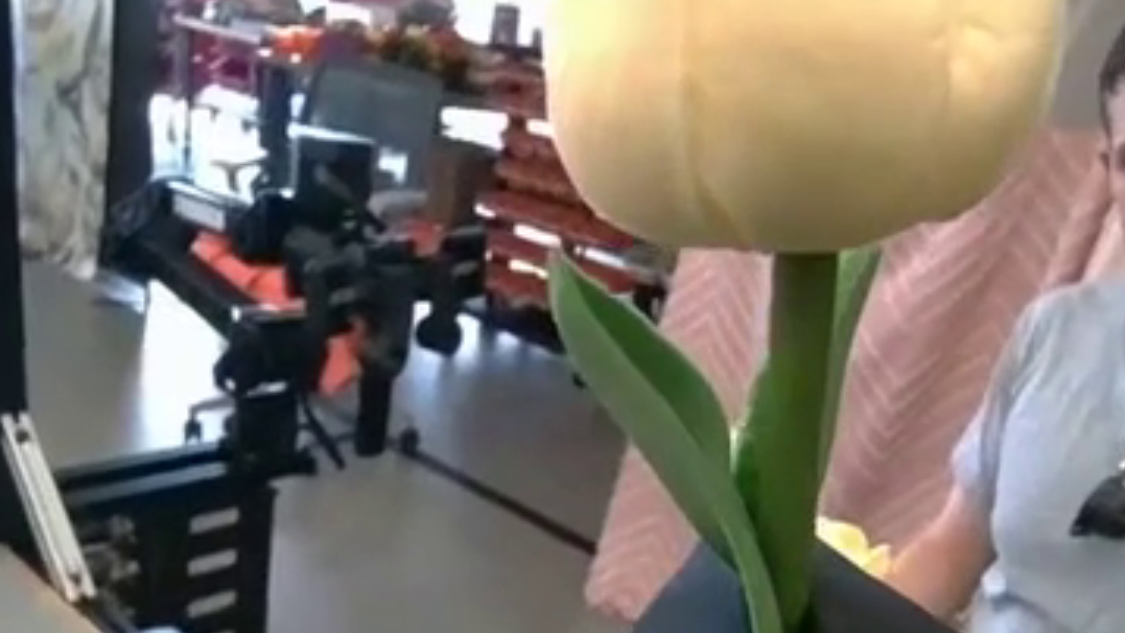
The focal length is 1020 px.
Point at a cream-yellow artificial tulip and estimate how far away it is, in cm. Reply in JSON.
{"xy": [806, 29], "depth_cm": 7.2}
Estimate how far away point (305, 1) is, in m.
4.216
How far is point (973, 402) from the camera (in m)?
1.936
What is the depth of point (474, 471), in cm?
314.5
